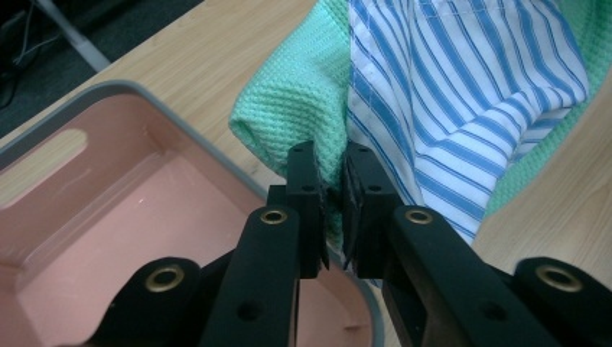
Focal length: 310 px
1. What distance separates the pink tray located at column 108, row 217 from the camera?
Somewhere near 0.279 meters.
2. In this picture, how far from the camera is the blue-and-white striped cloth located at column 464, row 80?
0.123 meters.
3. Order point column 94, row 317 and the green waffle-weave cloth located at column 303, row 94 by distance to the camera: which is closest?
It's the green waffle-weave cloth located at column 303, row 94.
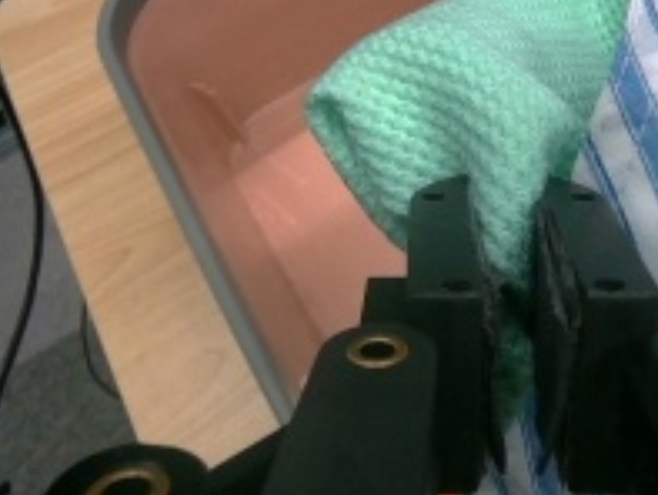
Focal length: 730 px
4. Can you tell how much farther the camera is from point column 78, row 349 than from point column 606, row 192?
Close to 0.956 meters.
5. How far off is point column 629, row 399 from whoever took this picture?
Close to 0.075 meters.
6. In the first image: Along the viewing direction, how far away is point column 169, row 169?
About 0.296 meters from the camera.
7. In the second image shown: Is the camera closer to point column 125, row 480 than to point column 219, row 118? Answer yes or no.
yes
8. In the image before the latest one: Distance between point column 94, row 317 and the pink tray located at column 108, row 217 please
It's about 0.082 meters.
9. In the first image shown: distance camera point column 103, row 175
Approximately 0.278 meters.
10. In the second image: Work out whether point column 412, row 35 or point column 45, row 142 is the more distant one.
point column 45, row 142
